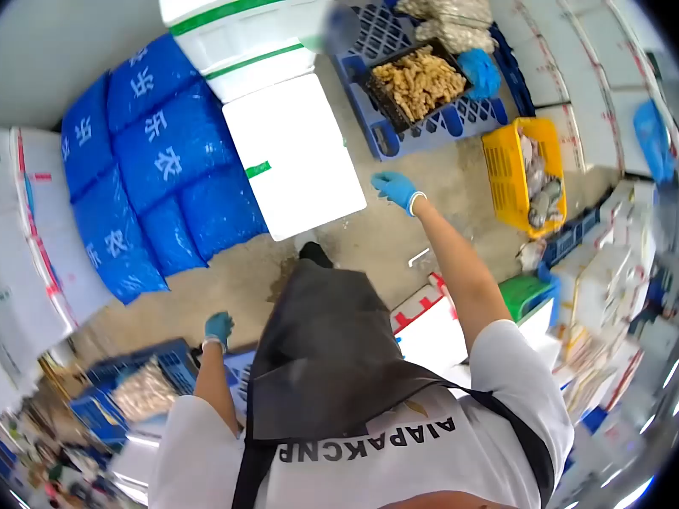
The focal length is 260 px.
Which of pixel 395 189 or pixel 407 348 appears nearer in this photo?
pixel 395 189

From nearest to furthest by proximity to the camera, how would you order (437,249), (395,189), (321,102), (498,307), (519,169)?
1. (498,307)
2. (437,249)
3. (395,189)
4. (321,102)
5. (519,169)

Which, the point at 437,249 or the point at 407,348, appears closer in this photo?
the point at 437,249

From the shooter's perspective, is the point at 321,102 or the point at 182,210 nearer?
the point at 321,102

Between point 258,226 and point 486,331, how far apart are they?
0.903 metres

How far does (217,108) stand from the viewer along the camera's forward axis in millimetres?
782

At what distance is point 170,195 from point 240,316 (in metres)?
0.777

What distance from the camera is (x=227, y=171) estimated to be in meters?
0.890

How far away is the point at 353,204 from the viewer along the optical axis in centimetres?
92.1

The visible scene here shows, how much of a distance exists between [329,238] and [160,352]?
1.185m

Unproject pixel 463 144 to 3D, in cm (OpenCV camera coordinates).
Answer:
(78.3, -68.1, 139.7)

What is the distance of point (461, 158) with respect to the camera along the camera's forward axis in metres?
1.434

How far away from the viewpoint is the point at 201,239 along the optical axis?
101.2 centimetres

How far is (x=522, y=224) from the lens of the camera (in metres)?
1.257

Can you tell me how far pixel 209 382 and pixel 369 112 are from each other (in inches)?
49.17

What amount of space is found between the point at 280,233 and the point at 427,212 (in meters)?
0.552

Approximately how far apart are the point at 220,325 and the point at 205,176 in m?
0.603

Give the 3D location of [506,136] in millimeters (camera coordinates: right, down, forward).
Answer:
(969, -664, 1159)

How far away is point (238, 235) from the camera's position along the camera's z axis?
102.5 cm

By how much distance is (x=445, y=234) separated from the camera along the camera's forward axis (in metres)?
0.448

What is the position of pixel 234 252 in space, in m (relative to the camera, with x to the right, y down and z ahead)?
(-0.527, -0.008, 1.241)

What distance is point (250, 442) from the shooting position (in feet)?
0.568

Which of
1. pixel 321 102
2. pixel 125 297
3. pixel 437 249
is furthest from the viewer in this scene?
pixel 125 297
